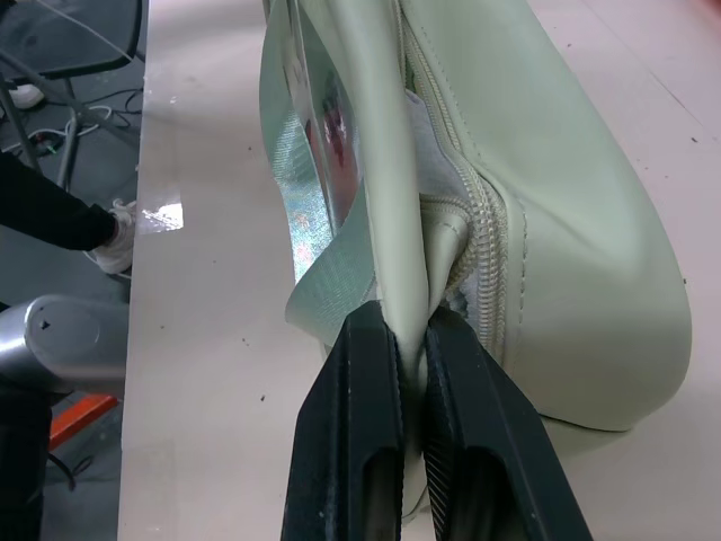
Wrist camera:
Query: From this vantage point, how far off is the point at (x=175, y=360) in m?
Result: 0.239 metres.
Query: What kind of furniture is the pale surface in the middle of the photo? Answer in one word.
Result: Table
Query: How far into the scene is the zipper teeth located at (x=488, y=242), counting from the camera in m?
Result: The depth is 0.089 metres.
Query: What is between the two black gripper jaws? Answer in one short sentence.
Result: Part of the pale green bag is between the black gripper jaws.
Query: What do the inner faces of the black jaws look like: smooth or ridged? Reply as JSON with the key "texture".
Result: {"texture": "ridged"}
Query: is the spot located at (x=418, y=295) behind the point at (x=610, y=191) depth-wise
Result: No.
